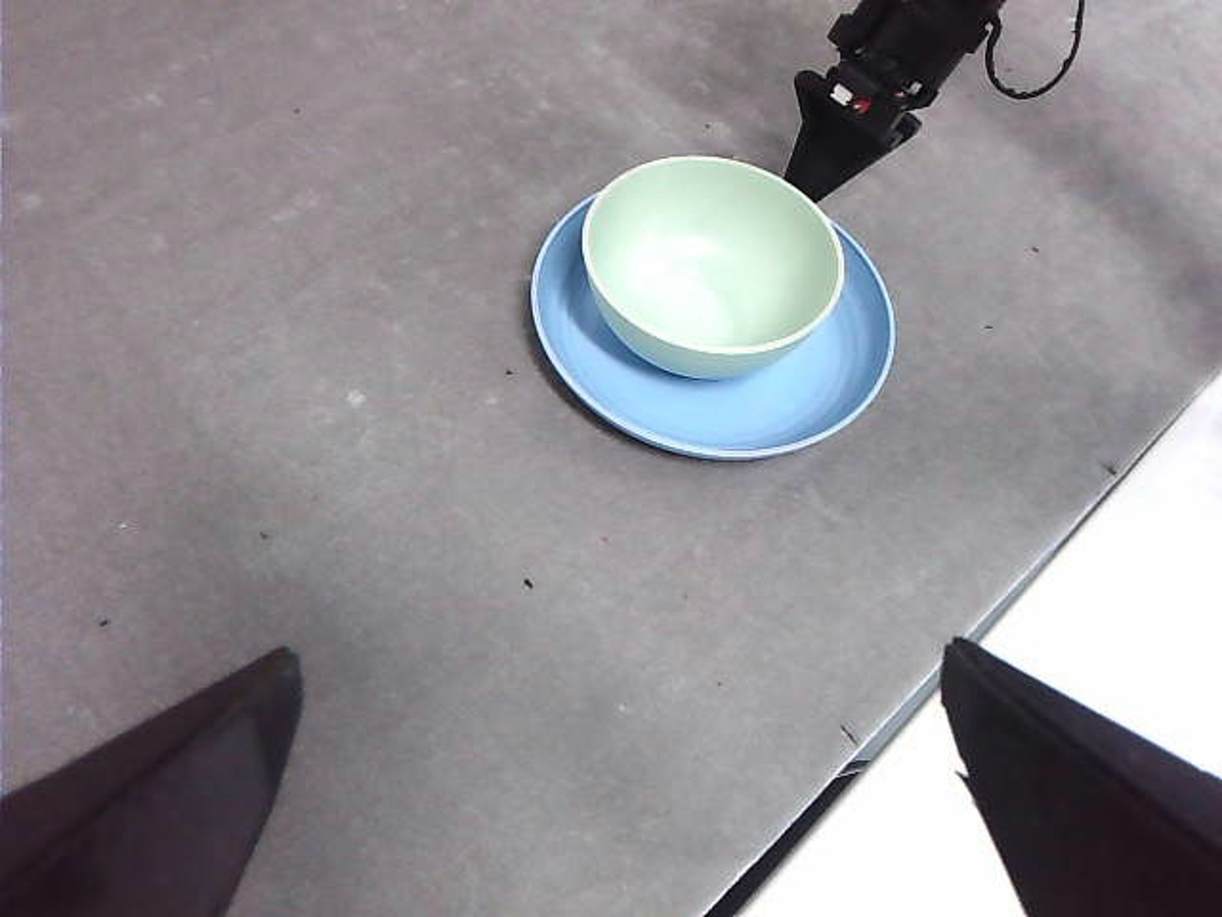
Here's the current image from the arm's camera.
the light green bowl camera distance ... 50.9 cm.
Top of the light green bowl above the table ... 5.2 cm.
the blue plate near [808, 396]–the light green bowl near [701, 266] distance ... 10.6 cm.
